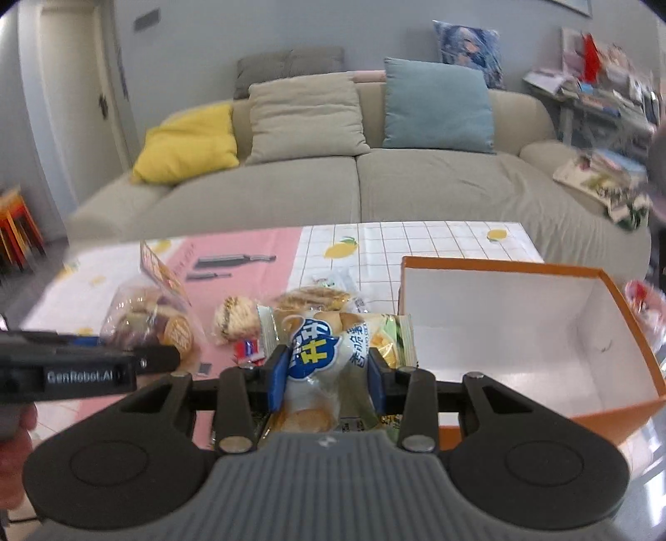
- Which of these two is further from the camera: the small wrapped cake seen at [235, 318], the sofa seen at [358, 187]?
= sofa
- which is deeper the spot at pixel [247, 72] or the spot at pixel [164, 208]
= spot at pixel [247, 72]
- camera to the spot at pixel [357, 68] longer than camera to the spot at pixel [113, 120]? (yes/no)
= No
- Find which of the spot at pixel [494, 117] and the spot at pixel [248, 274] lies farther from the camera.
= spot at pixel [494, 117]
- How far from the camera would you say the spot at pixel [292, 57] is (cm)? Round it.
= 109
